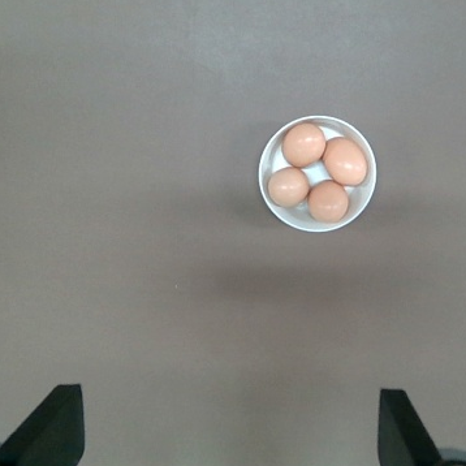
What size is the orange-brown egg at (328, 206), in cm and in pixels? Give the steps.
Actual size ≈ 4.2 cm
Edge pixels: (328, 181), (328, 221)
Size in pixels = 221 - 181 = 40 px
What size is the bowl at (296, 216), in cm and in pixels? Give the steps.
Actual size ≈ 12.3 cm
Edge pixels: (259, 173), (375, 173)
Size in pixels = 375 - 259 = 116 px
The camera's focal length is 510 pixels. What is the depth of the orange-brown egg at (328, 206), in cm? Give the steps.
Depth = focal length × actual size / size in pixels = 510 × 4.2 / 40 = 53.5 cm
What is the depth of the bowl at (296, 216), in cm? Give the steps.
Depth = focal length × actual size / size in pixels = 510 × 12.3 / 116 = 54.1 cm
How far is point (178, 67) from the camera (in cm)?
54.3
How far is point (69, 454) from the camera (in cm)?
14.1
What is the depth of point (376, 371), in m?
0.622
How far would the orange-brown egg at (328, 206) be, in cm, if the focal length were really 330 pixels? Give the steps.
Depth = focal length × actual size / size in pixels = 330 × 4.2 / 40 = 34.6 cm
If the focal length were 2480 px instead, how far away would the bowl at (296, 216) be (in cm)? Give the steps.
Depth = focal length × actual size / size in pixels = 2480 × 12.3 / 116 = 263.0 cm
